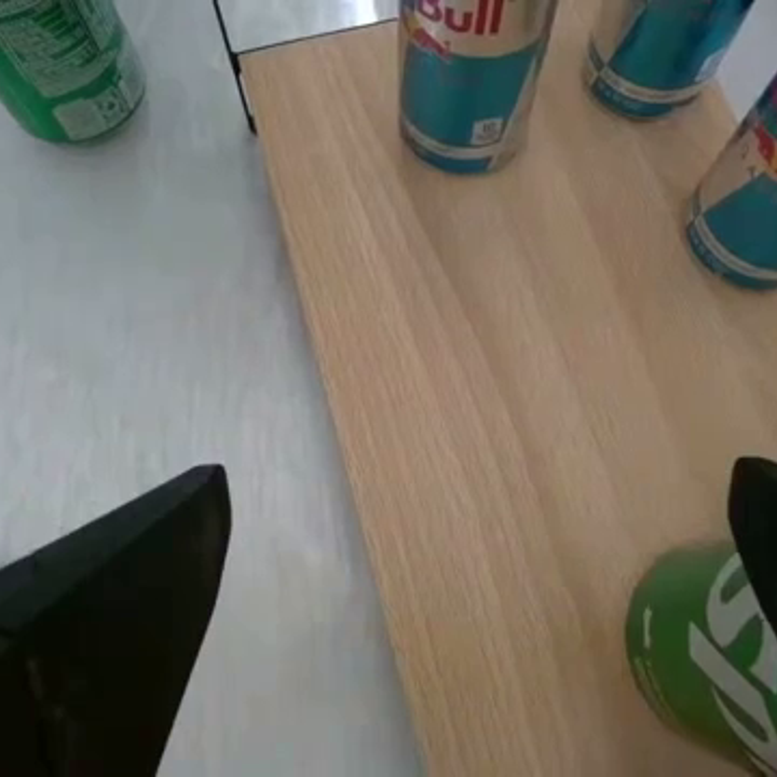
Q: After mirroring the image horizontally, which of the two has the smaller x coordinate, the blue-and-silver can seen at (661, 39) or the green soda can seen at (48, 46)?
A: the blue-and-silver can
Q: Is pulling the green soda can seen at (48, 46) to the left in the photo a way to move it away from the blue-and-silver can seen at (661, 39)?
A: yes
